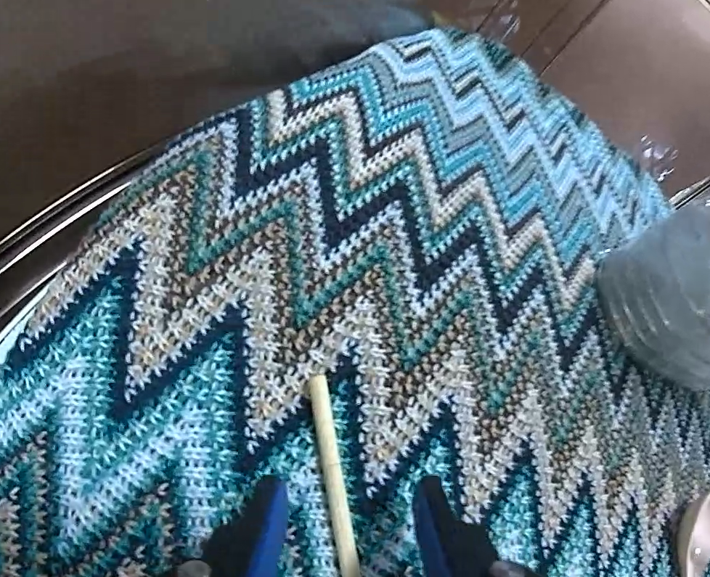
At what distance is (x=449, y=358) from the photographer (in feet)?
0.545

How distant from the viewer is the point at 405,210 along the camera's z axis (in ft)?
0.643

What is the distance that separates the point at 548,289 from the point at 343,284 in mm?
115

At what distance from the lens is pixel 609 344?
21.8 centimetres

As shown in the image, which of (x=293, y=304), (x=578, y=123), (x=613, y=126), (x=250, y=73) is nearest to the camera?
(x=293, y=304)

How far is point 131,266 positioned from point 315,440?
81 mm

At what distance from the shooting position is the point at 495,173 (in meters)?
0.246

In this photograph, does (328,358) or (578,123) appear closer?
(328,358)

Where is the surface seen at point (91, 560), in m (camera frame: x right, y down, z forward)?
(-0.071, 0.069, 0.087)

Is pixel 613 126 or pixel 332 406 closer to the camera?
pixel 332 406

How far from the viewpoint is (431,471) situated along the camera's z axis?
0.459 feet

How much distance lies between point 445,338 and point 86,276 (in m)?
0.131

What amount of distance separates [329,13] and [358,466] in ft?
0.770

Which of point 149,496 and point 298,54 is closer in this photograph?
point 149,496

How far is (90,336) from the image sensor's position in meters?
0.116

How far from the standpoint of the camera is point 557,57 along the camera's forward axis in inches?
34.04

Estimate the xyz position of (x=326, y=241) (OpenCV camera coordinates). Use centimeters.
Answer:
(-1.1, -1.8, 17.0)

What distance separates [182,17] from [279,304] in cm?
12.6

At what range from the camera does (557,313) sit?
20.8 cm

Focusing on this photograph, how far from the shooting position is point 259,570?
2.89 inches

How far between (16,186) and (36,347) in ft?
0.261

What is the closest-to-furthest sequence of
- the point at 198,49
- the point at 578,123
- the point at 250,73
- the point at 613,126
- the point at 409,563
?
the point at 409,563 < the point at 198,49 < the point at 250,73 < the point at 578,123 < the point at 613,126

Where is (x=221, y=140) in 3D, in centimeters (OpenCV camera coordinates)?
(-5.3, -6.2, 16.9)
